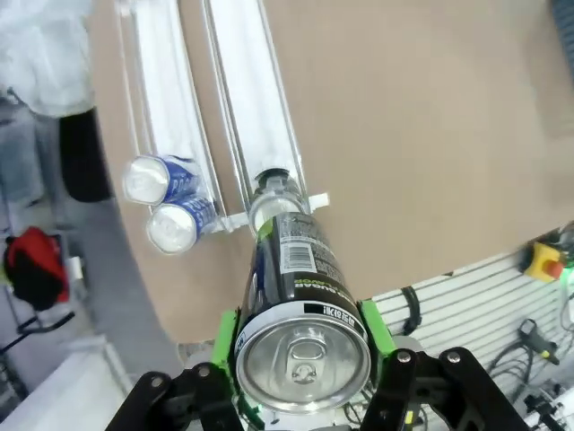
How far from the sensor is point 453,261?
47.5cm

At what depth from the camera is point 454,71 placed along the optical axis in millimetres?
414

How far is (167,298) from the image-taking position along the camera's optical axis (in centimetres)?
46.3

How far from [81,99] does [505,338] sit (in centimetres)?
128.9

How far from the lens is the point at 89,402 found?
1.182m

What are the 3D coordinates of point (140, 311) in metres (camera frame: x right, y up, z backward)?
(-0.744, -0.383, -1.424)

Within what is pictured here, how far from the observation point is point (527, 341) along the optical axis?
0.643 meters

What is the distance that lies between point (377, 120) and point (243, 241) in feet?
0.836

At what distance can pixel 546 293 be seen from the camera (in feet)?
2.133

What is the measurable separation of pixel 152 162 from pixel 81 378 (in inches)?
58.15

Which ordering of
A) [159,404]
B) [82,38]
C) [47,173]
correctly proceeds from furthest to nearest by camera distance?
1. [47,173]
2. [82,38]
3. [159,404]

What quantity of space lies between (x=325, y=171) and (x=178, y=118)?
217mm

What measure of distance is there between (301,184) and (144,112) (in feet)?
0.819

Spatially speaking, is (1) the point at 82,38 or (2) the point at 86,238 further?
(2) the point at 86,238

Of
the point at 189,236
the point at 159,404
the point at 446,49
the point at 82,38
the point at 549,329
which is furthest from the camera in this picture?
the point at 549,329

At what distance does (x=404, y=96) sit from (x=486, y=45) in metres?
0.195

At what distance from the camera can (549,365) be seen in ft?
2.256

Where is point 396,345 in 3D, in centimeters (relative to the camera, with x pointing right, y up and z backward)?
(3.9, -4.3, -11.4)

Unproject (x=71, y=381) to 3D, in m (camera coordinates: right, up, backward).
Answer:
(-1.058, -0.708, -1.171)

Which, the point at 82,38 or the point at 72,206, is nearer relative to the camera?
the point at 82,38

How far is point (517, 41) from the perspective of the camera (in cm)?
40.2

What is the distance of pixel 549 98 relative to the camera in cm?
42.4
